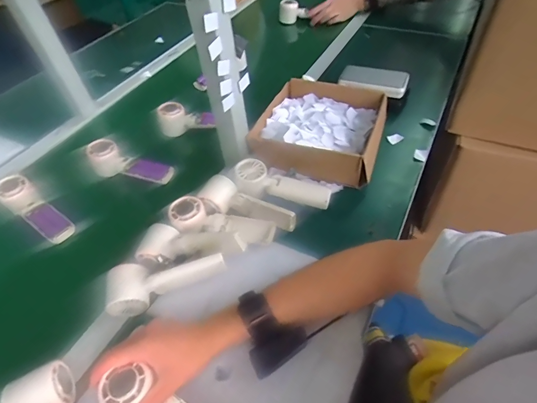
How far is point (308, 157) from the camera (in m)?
0.628
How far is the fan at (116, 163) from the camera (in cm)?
66.6
